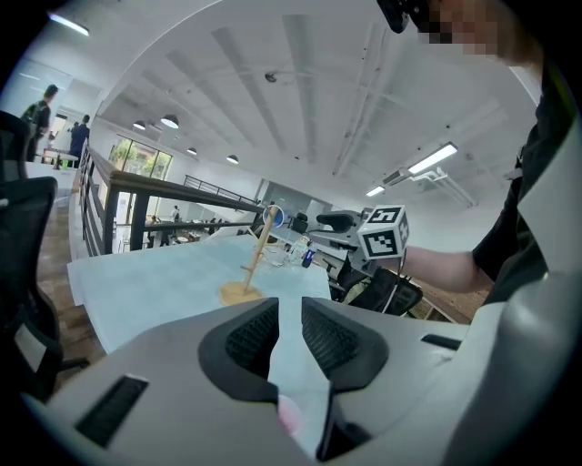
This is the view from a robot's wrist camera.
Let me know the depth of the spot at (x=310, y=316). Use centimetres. 9.4 centimetres
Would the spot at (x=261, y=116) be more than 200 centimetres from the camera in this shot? Yes
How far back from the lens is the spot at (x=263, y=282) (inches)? 24.2 inches
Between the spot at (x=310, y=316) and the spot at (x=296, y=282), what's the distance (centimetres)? 69.3 centimetres
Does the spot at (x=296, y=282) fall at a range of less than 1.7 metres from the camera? Yes
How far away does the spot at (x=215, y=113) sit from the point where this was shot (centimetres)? 349.1 centimetres
